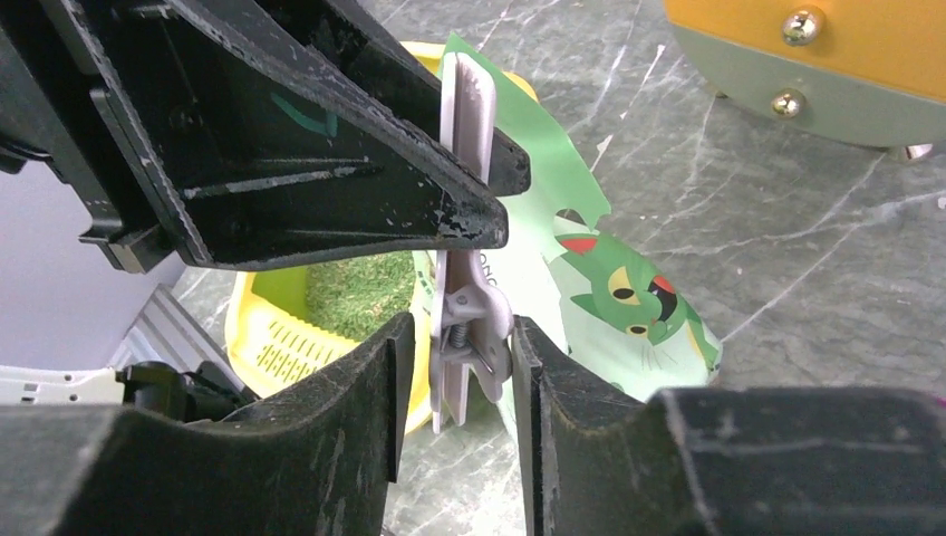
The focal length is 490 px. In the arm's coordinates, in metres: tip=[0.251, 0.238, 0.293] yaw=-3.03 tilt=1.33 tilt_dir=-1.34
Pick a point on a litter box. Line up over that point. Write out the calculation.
Litter box: at (280, 348)
Where the gripper would land: (463, 326)
Error right in the picture ≈ -0.292 m
Error up in the picture ≈ 0.072 m (as if seen from straight overhead; perspective puts the point's pixel below the landing spot)
Picture right, in the arm's axes = (cos(yaw), sin(yaw)) = (cos(-3.03), sin(-3.03)) = (-0.994, -0.111)
Picture up, in the arm's axes = (-sin(yaw), cos(yaw)) = (0.111, -0.994)
Move = error right × picture right + error up × picture up = -0.292 × (-0.994, -0.111) + 0.072 × (0.111, -0.994) = (0.298, -0.039) m
Goal = tip + move = (0.251, 0.238) + (0.298, -0.039) = (0.549, 0.199) m
Distance to move = √(0.298² + (-0.039)²) = 0.301 m
Lined up before moving (within 0.02 m)? 0.301 ≥ 0.02, so no
